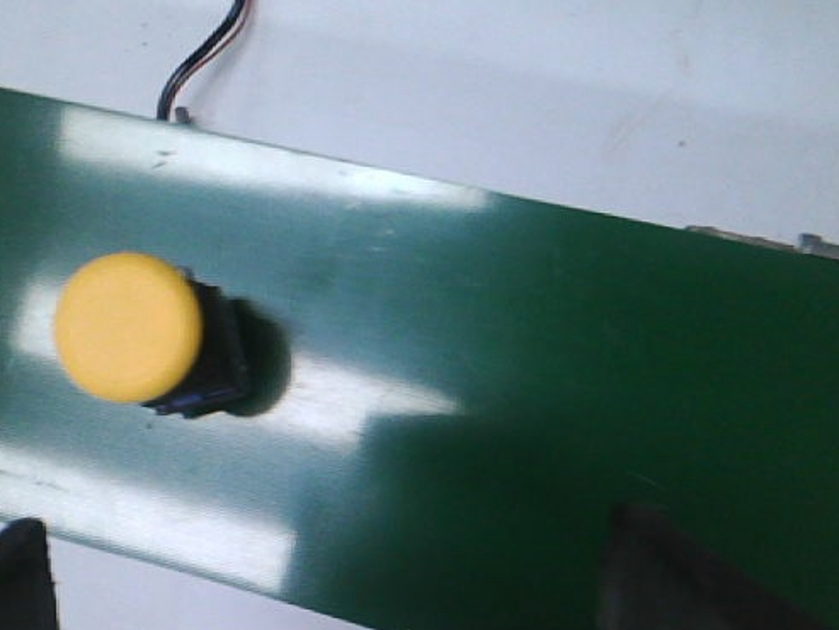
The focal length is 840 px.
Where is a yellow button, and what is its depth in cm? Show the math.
Location: (130, 324)
Opposite edges: (128, 252), (128, 400)
Apparent size = 400 - 252 = 148 px
True size ≈ 3.4 cm
Depth = focal length * true size / apparent size = 840 * 3.4 / 148 = 19.3 cm
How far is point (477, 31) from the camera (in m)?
0.350
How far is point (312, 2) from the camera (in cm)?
35.9
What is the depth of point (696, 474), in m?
0.259
